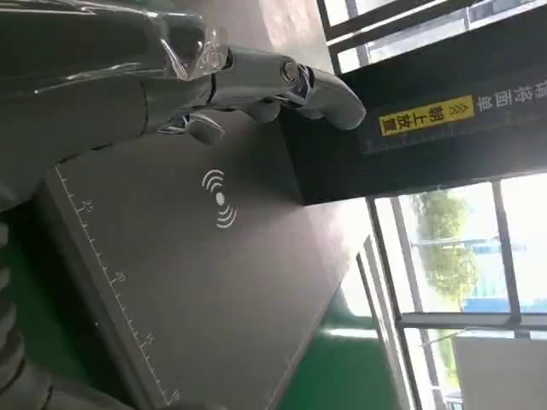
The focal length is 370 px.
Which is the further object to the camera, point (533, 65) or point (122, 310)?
point (533, 65)

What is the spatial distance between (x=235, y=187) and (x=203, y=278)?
0.329 ft

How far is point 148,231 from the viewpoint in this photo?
0.259 m

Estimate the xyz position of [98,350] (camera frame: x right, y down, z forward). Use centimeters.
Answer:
(-10.8, 9.0, 22.4)

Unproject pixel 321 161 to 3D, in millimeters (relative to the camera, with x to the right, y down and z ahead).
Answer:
(57, -52, 433)

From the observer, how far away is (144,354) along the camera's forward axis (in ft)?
0.769

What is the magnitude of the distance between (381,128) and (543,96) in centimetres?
14.2

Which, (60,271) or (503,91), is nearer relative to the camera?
(60,271)

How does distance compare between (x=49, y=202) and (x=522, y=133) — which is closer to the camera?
(x=49, y=202)

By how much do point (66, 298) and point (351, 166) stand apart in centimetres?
30.9

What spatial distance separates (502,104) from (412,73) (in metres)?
0.087

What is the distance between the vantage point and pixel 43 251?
0.689 ft

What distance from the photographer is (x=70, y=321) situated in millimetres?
221

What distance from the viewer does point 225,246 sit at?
13.15 inches

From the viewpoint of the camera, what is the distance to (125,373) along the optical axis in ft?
0.740

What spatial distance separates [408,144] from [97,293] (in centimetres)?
31.7

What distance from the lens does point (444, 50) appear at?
0.345 metres

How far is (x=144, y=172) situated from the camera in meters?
0.268

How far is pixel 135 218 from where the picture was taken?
251 mm

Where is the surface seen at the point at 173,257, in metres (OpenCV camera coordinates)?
(-0.076, 0.040, 0.276)
